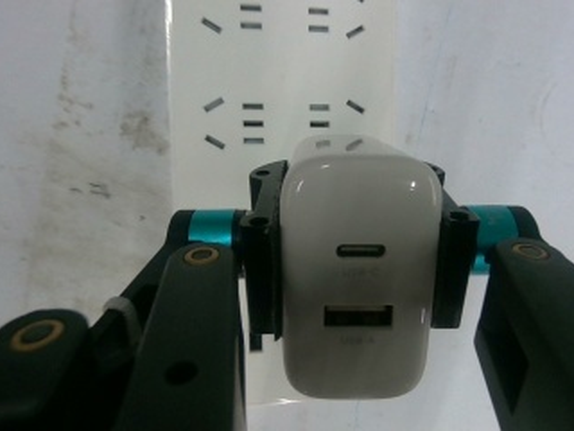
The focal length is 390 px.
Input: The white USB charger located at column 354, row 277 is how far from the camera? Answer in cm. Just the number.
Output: 8.4
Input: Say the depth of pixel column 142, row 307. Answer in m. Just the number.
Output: 0.078
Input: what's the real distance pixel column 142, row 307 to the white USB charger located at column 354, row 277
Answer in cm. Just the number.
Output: 4.4
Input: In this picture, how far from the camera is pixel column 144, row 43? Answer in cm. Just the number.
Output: 16.9
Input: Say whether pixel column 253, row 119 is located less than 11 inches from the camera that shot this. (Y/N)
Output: Y
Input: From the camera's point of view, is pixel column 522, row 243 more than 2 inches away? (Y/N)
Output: Y
